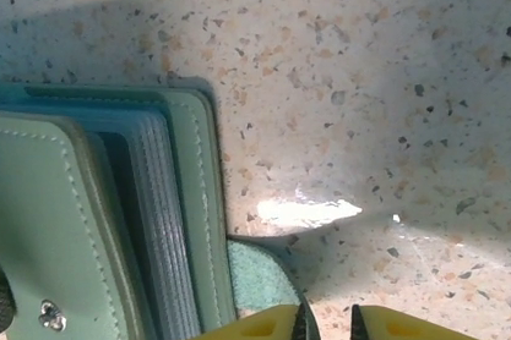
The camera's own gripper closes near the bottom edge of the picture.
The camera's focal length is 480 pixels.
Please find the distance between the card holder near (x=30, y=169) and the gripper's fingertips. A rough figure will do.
7 centimeters

